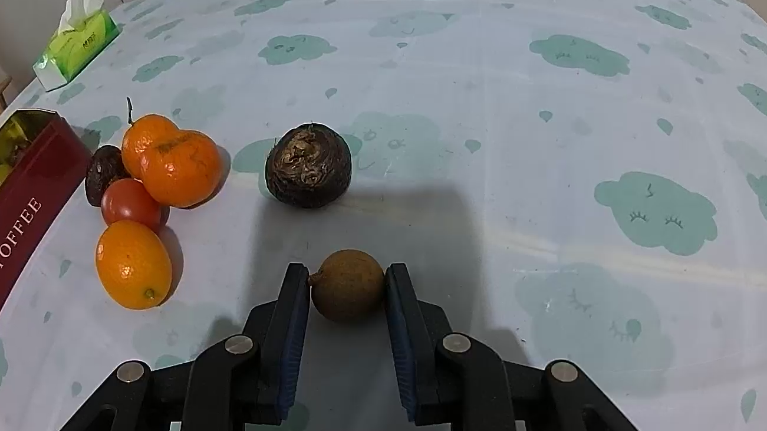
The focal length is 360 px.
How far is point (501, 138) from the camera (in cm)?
16.2
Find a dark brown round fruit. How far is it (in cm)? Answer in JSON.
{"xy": [308, 172], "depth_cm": 14.6}
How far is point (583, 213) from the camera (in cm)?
12.6
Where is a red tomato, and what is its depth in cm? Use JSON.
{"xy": [124, 198], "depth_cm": 15.4}
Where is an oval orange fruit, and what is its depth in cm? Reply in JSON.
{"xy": [134, 265], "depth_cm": 12.6}
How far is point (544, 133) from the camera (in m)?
0.158
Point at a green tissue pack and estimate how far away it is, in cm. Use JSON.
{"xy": [85, 31], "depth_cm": 41.4}
